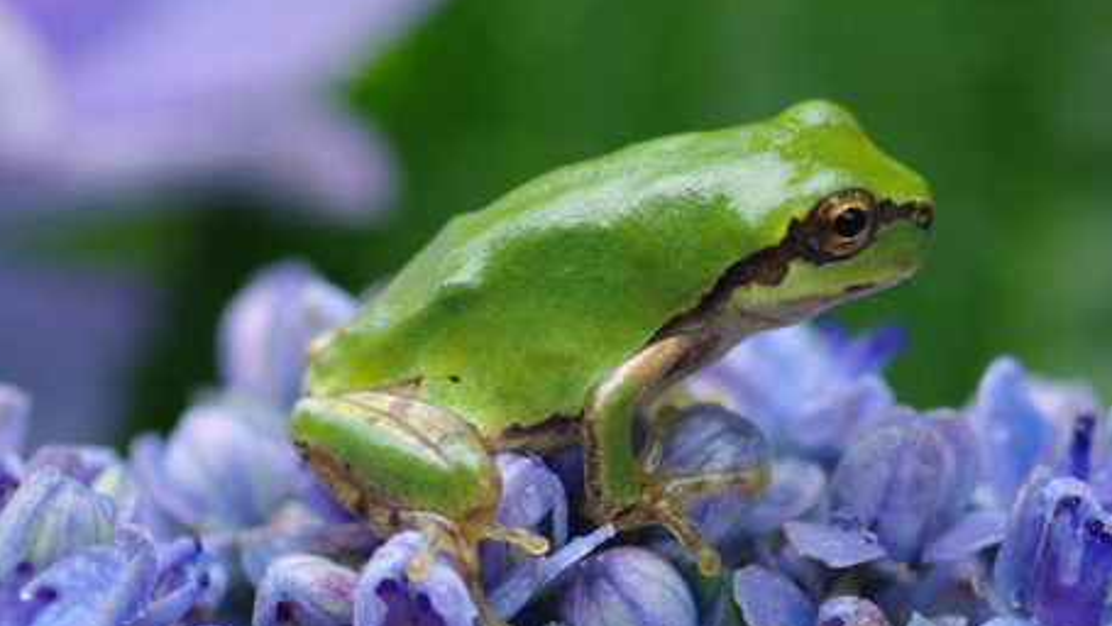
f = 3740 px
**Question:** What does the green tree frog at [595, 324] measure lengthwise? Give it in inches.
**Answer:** 0.8 inches

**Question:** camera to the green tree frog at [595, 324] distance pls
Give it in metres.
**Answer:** 0.120 metres

